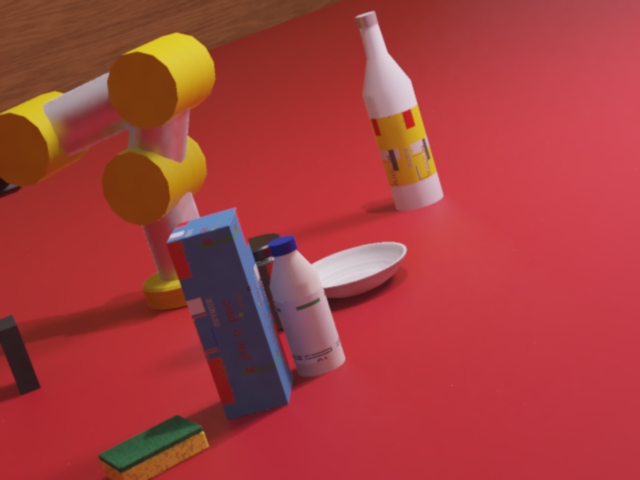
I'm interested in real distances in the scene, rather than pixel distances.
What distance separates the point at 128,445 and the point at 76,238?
1.268 meters

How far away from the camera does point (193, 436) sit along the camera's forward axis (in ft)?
4.247

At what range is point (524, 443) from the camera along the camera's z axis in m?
1.104

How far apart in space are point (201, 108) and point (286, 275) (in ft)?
8.134

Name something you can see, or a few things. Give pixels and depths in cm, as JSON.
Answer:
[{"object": "sponge", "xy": [154, 450], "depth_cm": 127.3}, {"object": "box", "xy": [231, 313], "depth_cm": 132.7}]

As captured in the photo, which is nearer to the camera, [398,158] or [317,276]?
[317,276]

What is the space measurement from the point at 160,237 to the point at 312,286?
0.491 m

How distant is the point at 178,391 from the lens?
149.5cm

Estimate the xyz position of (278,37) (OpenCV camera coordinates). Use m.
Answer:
(-0.167, -0.815, 5.160)

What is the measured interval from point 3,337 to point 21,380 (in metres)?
0.062

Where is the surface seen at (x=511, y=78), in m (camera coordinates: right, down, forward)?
(0.412, -0.348, 2.761)

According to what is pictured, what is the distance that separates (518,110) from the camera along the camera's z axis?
7.951 feet

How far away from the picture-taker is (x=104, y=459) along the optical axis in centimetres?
129.1

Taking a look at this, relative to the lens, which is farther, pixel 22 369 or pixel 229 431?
pixel 22 369

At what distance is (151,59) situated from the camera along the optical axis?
5.609 feet

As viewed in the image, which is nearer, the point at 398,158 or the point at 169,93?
the point at 169,93

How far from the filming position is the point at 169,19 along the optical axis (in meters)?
5.445

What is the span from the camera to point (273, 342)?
1365mm
